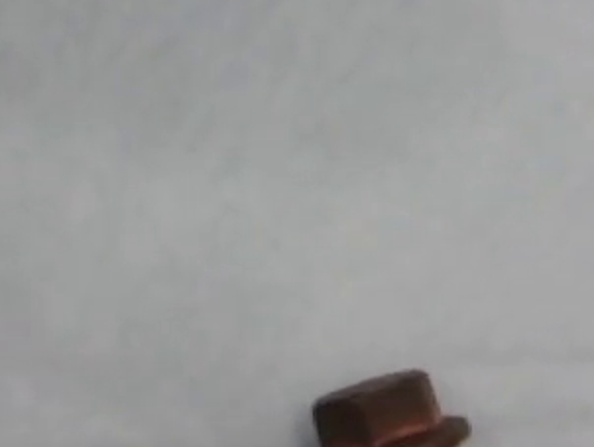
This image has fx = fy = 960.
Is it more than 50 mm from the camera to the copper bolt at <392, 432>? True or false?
True
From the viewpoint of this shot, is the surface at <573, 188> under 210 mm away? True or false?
True
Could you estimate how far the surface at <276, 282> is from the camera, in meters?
0.122 m
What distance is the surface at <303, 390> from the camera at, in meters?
0.120 m
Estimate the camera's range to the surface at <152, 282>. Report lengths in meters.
0.122 m
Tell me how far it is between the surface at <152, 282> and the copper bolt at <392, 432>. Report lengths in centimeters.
3.8 cm
